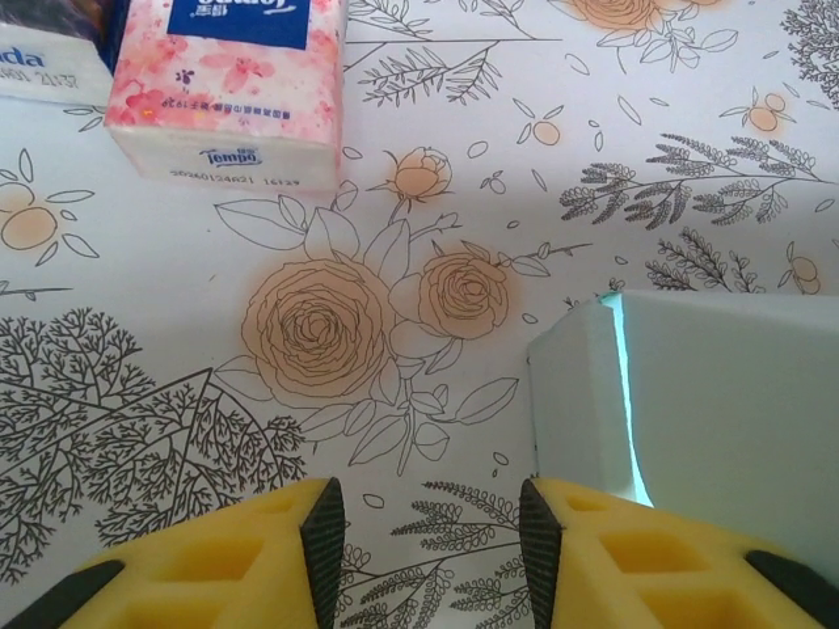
1. What's the spacing between the jaw tips and the pink Tempo tissue pack, in centimetres?
Approx. 10.1 centimeters
2. left or right to line up w/ the paper box located at (59, 45)?
Left
3. How far into the scene is the paper box located at (59, 45), counting from the camera, in centimetres?
Approx. 12.0 centimeters
4. I want to point straight at the paper box located at (59, 45). In my camera view, up or down?
Up
